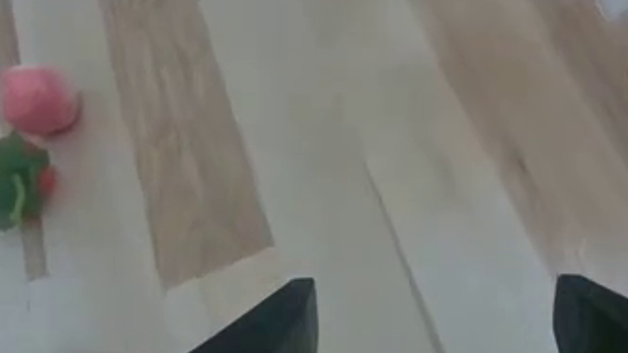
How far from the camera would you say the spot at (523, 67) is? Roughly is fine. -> 24 cm
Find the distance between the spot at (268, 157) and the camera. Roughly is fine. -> 25 cm
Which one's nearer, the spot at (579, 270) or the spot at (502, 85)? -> the spot at (579, 270)
